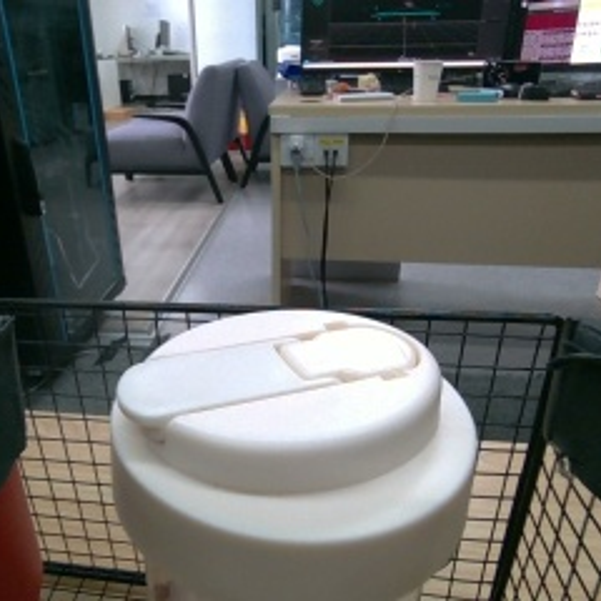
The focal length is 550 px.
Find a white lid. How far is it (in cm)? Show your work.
Position in the image: (286, 406)
Edge pixels: (118, 401), (439, 401)
Size in the image = 439 − 118 = 321 px
Real size ≈ 6.7 cm
Depth = focal length × real size ÷ size in the image = 550 × 6.7 ÷ 321 = 11.5 cm
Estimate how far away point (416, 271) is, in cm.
224.4
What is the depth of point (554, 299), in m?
1.989
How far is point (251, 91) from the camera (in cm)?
338.4
